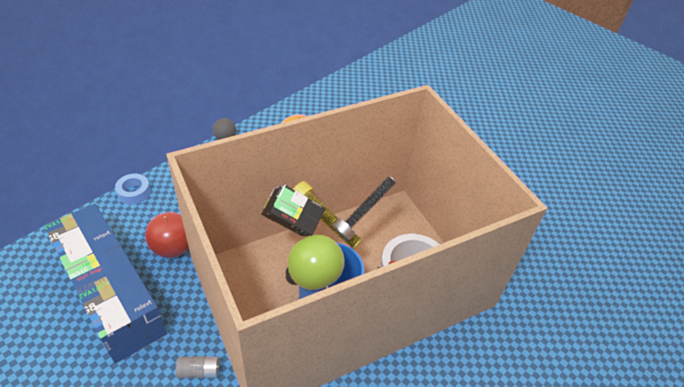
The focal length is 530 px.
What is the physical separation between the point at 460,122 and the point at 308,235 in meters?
0.258

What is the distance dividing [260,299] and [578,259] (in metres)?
0.508

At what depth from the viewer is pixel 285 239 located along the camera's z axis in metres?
0.845

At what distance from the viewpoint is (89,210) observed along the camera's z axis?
77.0 cm

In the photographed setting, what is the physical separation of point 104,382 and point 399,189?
53.1 cm

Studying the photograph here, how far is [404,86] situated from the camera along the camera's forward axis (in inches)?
45.10

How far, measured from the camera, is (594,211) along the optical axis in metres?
0.933

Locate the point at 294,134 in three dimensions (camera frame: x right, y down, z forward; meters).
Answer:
(-0.064, -0.079, 0.715)

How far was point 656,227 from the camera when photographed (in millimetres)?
917

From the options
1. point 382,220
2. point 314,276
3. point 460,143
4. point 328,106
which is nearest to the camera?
point 314,276

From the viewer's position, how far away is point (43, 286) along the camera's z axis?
2.505 feet

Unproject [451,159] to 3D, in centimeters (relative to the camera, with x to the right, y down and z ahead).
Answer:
(15.7, -4.9, 77.0)

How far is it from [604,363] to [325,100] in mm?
682

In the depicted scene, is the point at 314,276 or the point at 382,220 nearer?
the point at 314,276

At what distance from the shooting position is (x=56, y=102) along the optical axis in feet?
7.708

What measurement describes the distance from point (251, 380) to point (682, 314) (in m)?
0.648

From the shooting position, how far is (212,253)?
0.555 metres

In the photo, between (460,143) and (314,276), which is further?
(460,143)

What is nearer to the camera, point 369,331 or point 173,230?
point 369,331

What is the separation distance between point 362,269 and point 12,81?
2.376 metres

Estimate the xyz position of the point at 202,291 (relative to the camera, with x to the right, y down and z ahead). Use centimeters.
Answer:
(-20.2, 14.2, 77.5)

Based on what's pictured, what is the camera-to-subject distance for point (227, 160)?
27.25 inches

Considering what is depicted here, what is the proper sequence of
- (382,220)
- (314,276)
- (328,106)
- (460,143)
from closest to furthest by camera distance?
(314,276), (460,143), (382,220), (328,106)
